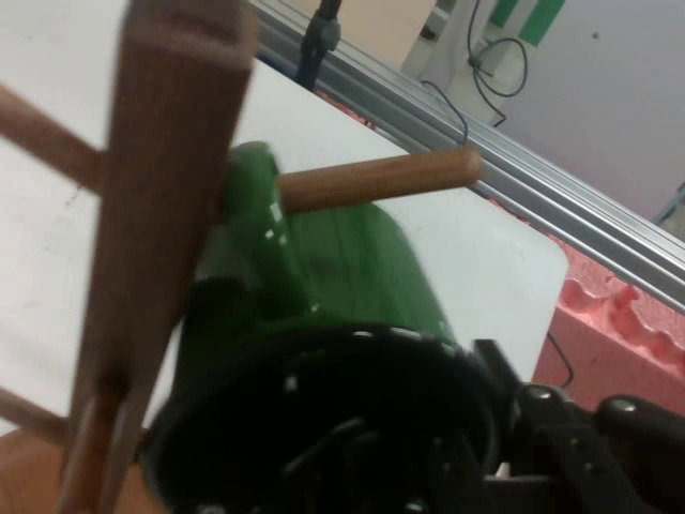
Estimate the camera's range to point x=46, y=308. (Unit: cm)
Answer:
Around 42.0 centimeters.
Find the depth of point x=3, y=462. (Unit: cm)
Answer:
Around 35.0 centimeters.
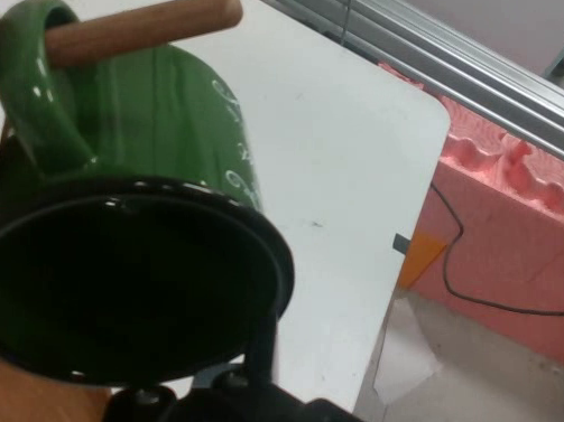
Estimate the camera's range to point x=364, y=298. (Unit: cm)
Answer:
Around 50.6 centimeters.
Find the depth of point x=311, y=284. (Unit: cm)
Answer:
Around 49.6 centimeters.
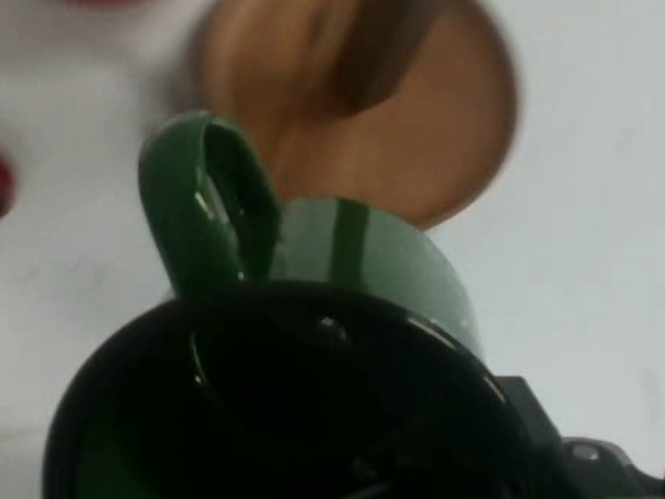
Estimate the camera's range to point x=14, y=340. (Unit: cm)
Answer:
Around 35.4 centimeters.
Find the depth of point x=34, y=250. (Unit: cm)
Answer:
Around 36.6 centimeters.
